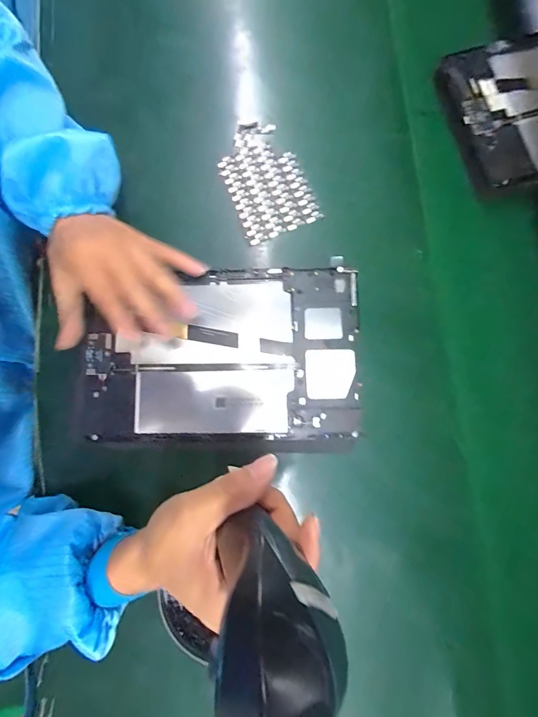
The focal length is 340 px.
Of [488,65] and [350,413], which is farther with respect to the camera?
[488,65]

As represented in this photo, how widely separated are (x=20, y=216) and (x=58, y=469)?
22.8 centimetres

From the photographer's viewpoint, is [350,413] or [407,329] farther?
[407,329]

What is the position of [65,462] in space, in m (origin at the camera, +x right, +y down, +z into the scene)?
(-0.187, 0.095, 0.309)

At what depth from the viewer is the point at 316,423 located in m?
0.290

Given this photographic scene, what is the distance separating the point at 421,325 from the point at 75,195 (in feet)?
1.082

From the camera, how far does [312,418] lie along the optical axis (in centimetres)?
28.8

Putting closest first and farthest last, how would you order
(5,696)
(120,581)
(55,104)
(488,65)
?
1. (120,581)
2. (55,104)
3. (488,65)
4. (5,696)

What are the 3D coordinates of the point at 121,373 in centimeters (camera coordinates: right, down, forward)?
(-12.7, 1.2, 28.8)

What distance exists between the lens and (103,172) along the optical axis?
283 mm

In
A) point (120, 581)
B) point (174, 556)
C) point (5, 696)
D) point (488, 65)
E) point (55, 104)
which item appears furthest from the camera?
point (5, 696)

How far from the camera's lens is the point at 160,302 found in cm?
26.6

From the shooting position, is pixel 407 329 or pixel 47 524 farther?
pixel 407 329

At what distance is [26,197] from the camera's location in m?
0.265

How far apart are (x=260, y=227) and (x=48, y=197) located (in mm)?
184

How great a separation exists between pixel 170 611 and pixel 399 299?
1.112 feet

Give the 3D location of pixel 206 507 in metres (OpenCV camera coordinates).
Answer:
(-0.034, 0.079, 0.184)

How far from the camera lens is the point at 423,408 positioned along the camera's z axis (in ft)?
1.061

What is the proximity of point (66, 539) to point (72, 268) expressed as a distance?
0.191m

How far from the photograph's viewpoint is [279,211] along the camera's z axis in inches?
13.04

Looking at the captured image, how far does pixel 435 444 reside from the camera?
321 millimetres

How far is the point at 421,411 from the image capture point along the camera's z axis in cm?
32.3

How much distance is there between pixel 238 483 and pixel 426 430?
0.209m
